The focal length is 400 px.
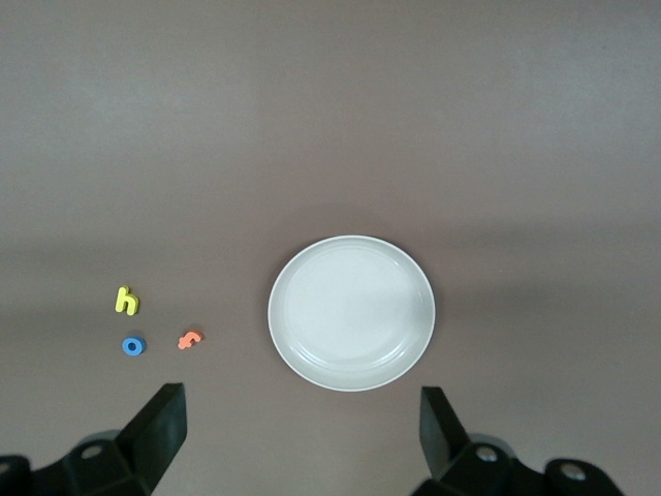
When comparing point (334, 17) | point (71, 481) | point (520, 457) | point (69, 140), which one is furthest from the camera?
point (520, 457)

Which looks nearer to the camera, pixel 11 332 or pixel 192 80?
pixel 192 80

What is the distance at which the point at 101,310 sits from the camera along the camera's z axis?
499 millimetres

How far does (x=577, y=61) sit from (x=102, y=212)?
564 millimetres

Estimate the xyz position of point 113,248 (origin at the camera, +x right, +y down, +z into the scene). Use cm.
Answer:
(-26.6, -0.1, 48.0)

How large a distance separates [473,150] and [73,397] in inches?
23.55

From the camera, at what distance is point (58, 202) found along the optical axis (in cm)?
46.7

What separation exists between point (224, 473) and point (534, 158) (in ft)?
1.893

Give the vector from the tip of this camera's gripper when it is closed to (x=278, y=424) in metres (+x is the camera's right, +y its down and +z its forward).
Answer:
(-0.063, 0.176, 0.374)

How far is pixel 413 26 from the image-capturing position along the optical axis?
42.3 centimetres

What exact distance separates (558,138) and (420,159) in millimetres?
157

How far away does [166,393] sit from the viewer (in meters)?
0.138

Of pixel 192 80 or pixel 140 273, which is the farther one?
pixel 140 273

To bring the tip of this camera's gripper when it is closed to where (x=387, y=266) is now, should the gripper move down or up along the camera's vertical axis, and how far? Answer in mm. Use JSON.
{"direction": "up", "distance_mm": 40}

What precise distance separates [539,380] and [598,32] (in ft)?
1.364

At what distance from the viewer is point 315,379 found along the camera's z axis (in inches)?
19.67

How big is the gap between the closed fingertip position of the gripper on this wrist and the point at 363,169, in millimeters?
334

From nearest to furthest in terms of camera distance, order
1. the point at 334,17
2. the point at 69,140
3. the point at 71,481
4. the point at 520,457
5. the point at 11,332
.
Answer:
the point at 71,481
the point at 334,17
the point at 69,140
the point at 11,332
the point at 520,457

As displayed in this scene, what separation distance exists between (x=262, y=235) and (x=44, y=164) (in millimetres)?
263

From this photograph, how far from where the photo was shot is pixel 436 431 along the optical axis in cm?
12.4

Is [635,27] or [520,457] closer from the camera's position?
[635,27]

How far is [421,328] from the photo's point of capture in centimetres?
48.7

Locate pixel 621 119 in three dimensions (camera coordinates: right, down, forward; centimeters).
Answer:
(32.3, -14.6, 44.4)

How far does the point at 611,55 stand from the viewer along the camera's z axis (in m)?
0.429

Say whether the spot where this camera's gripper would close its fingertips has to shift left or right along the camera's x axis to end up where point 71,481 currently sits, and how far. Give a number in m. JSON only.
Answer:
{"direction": "left", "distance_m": 0.052}

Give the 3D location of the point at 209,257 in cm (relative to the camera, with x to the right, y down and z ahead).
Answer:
(-15.0, 1.0, 48.3)

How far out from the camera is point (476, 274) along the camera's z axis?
48.7 centimetres
